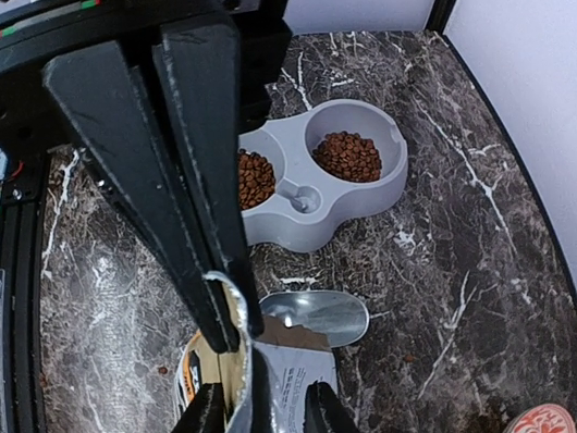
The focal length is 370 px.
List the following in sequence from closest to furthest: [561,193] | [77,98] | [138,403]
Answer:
1. [77,98]
2. [138,403]
3. [561,193]

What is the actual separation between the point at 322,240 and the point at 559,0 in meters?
0.49

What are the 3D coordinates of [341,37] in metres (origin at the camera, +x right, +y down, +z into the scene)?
(0.097, -0.316, 0.607)

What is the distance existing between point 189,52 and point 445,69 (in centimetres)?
64.0

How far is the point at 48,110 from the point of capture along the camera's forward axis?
0.08 meters

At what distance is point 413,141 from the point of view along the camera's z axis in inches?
20.27

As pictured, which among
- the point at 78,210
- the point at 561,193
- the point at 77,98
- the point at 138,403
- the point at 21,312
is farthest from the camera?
the point at 561,193

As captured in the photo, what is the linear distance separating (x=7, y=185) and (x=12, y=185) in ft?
0.04

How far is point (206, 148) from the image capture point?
8.0cm

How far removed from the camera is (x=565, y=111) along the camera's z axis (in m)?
0.43

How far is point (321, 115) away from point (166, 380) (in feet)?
1.21

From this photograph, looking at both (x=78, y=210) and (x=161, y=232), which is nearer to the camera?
(x=161, y=232)

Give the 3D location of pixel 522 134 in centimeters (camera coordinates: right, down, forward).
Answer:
(38.9, -13.3, 52.8)

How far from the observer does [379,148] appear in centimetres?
49.0

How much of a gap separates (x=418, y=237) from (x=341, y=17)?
0.44 metres

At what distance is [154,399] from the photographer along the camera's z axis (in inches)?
13.71

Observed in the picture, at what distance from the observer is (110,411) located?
0.34 m

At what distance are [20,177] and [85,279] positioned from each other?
0.653 ft

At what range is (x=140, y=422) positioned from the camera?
1.100 ft

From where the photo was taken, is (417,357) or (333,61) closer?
(417,357)

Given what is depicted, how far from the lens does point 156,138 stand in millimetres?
76

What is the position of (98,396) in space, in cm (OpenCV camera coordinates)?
(-20.6, 20.1, 34.1)
